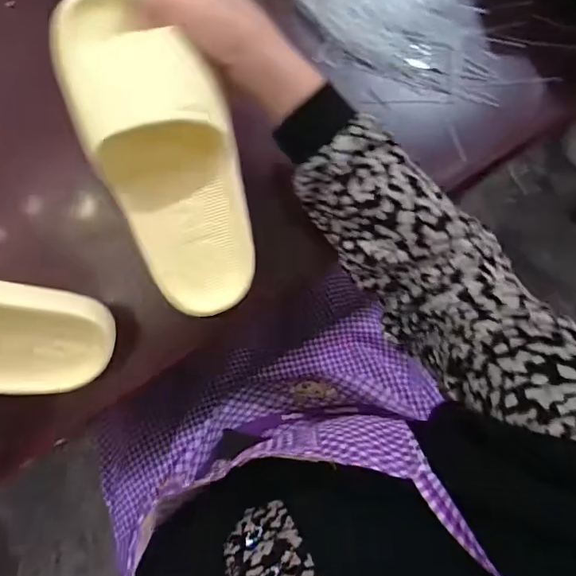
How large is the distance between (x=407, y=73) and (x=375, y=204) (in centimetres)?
19.2

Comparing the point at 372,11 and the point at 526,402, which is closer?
the point at 526,402

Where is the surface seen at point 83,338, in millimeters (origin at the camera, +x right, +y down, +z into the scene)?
(-163, 38, 374)

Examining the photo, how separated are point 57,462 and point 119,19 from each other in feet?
3.638

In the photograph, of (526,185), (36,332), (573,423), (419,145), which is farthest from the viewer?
(526,185)

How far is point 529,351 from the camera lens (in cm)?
27.3

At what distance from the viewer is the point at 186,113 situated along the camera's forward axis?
0.311m

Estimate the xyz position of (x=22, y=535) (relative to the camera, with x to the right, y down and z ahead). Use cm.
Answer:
(-59.2, 53.8, 110.0)

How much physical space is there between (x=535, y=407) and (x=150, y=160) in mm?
313

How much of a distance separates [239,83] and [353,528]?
0.322m

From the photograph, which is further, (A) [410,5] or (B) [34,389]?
(A) [410,5]

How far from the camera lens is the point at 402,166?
1.149ft

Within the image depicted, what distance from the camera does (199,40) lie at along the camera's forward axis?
30.9cm

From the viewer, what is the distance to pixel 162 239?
0.353m

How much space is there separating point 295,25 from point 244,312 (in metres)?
0.361

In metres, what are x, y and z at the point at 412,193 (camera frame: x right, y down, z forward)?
(0.091, -0.072, 0.349)

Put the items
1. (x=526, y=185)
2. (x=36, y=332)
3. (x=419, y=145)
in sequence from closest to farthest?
1. (x=36, y=332)
2. (x=419, y=145)
3. (x=526, y=185)

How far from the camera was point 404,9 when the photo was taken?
454 mm

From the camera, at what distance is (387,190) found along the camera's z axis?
345 millimetres

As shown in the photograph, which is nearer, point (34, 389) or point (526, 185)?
point (34, 389)

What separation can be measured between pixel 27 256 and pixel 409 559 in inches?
42.54

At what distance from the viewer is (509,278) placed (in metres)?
0.337

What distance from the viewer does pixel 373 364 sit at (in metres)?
0.612
